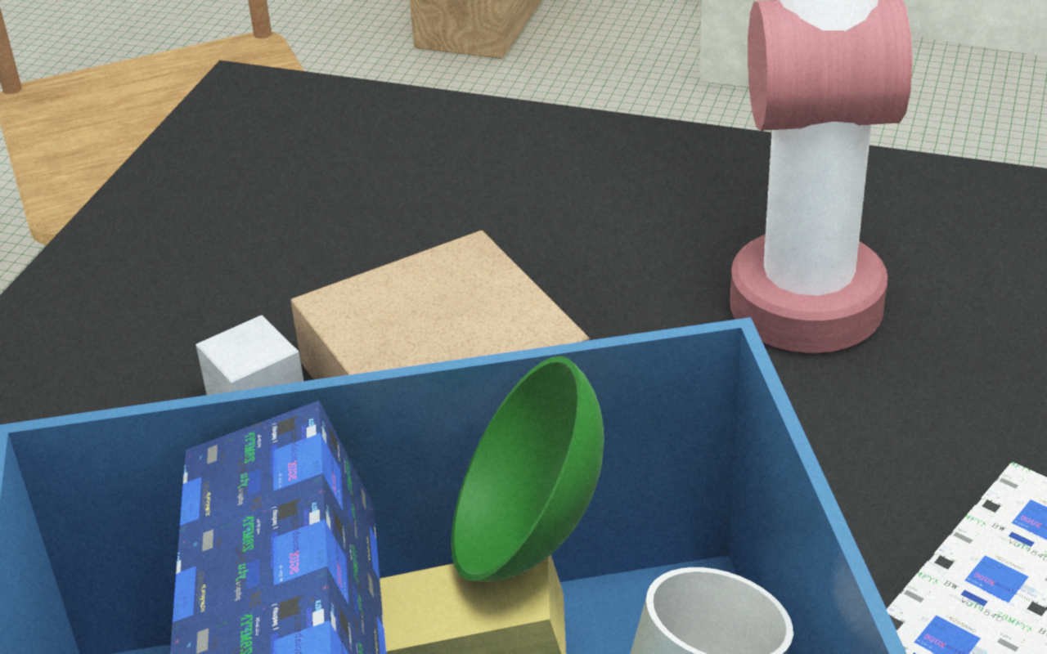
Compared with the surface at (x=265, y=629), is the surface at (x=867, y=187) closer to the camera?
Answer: Nope
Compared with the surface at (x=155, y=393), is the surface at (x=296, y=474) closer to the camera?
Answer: Yep
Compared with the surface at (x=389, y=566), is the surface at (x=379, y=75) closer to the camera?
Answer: Nope
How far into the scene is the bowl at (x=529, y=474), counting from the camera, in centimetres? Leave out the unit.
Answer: 79.6
